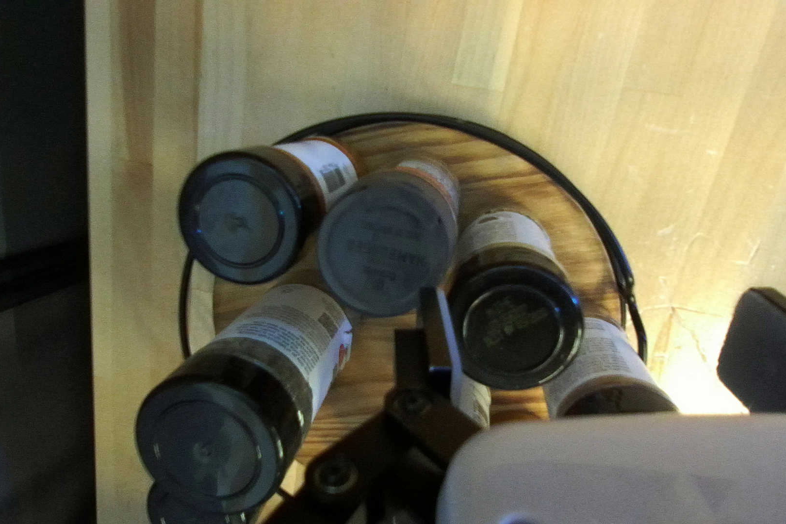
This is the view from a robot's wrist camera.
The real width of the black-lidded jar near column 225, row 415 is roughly 5 centimeters.
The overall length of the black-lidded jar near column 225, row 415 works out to 11 centimeters.
